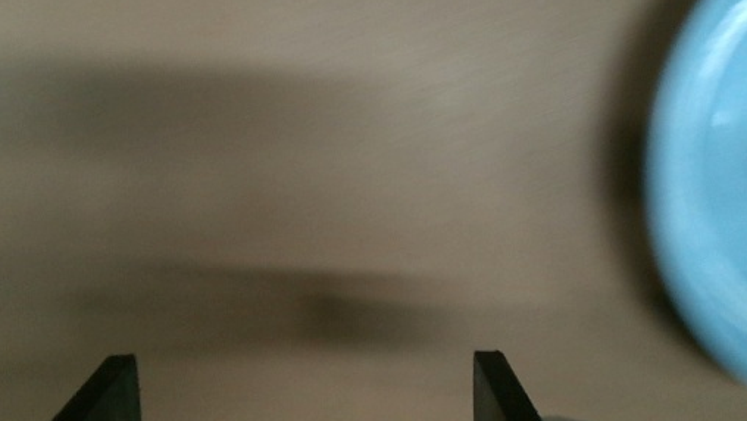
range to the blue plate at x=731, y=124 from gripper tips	7 in
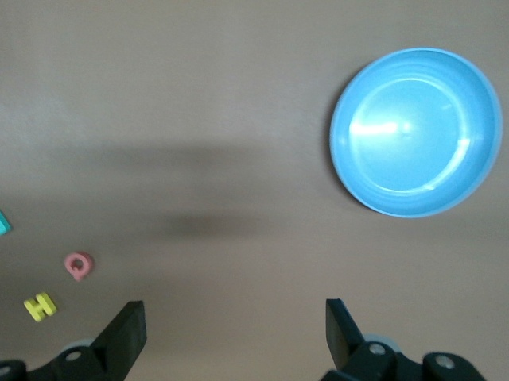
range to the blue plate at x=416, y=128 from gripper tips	13 in
